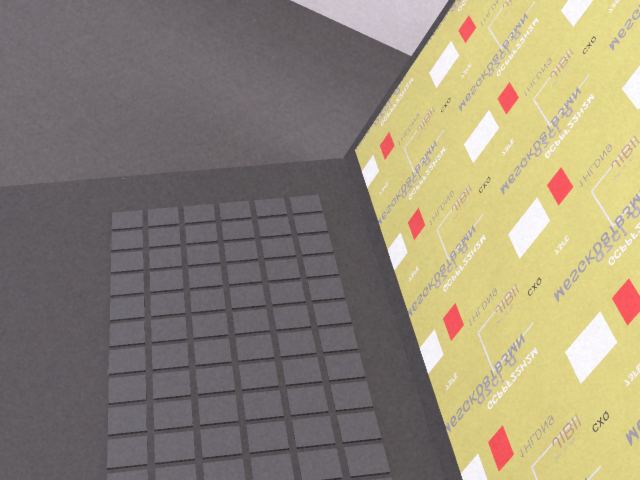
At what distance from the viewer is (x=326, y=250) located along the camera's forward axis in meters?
0.573

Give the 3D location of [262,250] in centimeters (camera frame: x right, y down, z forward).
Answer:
(-2.9, 0.5, 57.6)

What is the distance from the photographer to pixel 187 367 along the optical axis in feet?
1.651

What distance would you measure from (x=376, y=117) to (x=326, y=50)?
177 millimetres

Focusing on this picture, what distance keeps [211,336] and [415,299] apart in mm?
95

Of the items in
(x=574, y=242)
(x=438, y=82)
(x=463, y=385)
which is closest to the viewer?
(x=574, y=242)

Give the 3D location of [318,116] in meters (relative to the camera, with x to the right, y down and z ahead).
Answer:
(-0.001, -0.078, 0.716)

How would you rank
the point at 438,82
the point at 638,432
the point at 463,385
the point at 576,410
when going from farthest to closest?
the point at 438,82, the point at 463,385, the point at 576,410, the point at 638,432

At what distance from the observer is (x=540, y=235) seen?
449mm

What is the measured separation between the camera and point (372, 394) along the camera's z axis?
0.487m

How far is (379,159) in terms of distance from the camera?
1.992 feet

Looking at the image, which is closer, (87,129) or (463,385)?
(463,385)

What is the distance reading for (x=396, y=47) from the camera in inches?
31.25

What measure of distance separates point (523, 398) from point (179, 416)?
146mm

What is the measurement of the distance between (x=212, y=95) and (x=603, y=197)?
0.372 meters

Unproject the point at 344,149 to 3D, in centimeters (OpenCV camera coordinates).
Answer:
(1.5, -5.4, 68.2)

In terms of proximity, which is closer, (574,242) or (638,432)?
(638,432)

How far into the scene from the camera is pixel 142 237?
23.04 inches

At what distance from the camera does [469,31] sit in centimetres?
57.0

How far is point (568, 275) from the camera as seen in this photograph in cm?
42.4

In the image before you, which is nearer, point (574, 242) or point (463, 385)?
point (574, 242)

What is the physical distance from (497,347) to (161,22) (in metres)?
0.478

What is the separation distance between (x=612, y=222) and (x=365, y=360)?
0.140 meters
